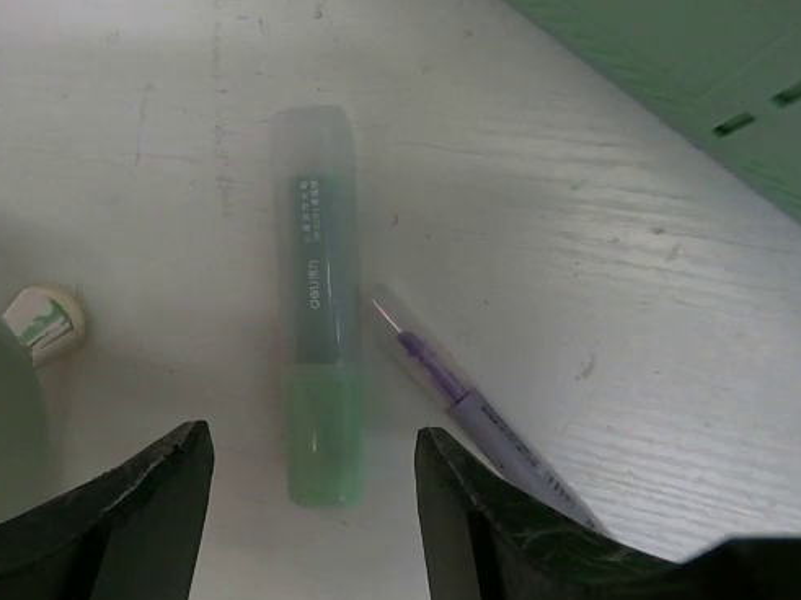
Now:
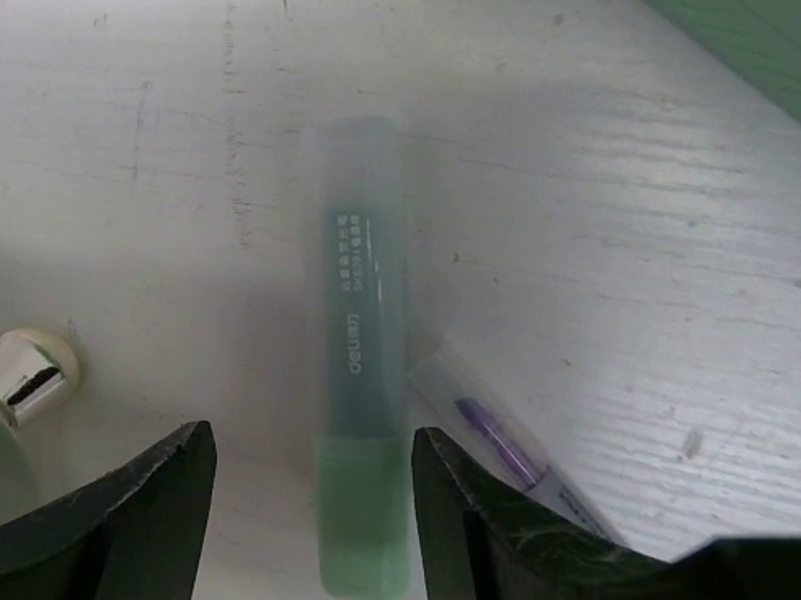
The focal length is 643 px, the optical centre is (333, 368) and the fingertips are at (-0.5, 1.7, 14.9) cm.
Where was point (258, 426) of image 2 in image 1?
[235, 364]
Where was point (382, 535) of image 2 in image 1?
[341, 451]
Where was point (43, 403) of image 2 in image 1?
[54, 348]
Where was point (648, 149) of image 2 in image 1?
[539, 130]
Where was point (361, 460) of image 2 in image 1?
[321, 383]
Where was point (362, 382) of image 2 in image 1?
[321, 315]
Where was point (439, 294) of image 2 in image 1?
[383, 247]
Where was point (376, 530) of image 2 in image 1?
[335, 447]
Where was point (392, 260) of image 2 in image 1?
[345, 220]
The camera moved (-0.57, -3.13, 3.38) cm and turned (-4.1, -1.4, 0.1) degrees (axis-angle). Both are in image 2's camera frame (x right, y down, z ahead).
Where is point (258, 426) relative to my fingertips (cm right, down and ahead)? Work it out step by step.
Match in image 1: (235, 364)
Lens distortion: small
With the camera's turn undone = (235, 364) rotated by (4.1, 1.4, -0.1) degrees = (251, 318)
Parallax in y = 318 - 426 = -108 px
Pixels from centre = 318 - 368 = -50 px
Depth = (focal length × move down - pixels from centre × move ahead) / parallax = (643 × (-3.13) - (-50) × 3.38) / (-108) = (-2012.59 - (-169)) / (-108) = -1843.59 / (-108) = 17.1 cm
Right of the camera = (x - centre x) × depth / focal length = (258 - 333) × 17.1 / 643 = -2.0 cm
Down from the camera = (y - centre y) × depth / focal length = (426 - 368) × 17.1 / 643 = 1.5 cm
From the fingertips = (right, down, depth) - fingertips = (-2.0, 1.5, 17.1) - (-0.5, 1.7, 14.9) = (-1.5, -0.2, 2.2) cm
Is that point where the fingertips would close? maybe
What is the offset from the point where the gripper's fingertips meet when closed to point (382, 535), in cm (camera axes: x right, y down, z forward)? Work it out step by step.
Match in image 1: (341, 451)
Lens distortion: small
With the camera's turn undone = (341, 451) rotated by (4.1, 1.4, -0.1) degrees = (357, 405)
Parallax in y = 405 - 535 = -130 px
Pixels from centre = 405 - 368 = 37 px
Depth = (focal length × move down - pixels from centre × move ahead) / parallax = (643 × (-3.13) - 37 × 3.38) / (-130) = (-2012.59 - 125.06) / (-130) = -2137.65 / (-130) = 16.4 cm
Right of the camera = (x - centre x) × depth / focal length = (382 - 333) × 16.4 / 643 = 1.2 cm
Down from the camera = (y - centre y) × depth / focal length = (535 - 368) × 16.4 / 643 = 4.3 cm
From the fingertips = (right, down, depth) - fingertips = (1.2, 4.3, 16.4) - (-0.5, 1.7, 14.9) = (1.7, 2.6, 1.5) cm
Is that point where the fingertips would close? no
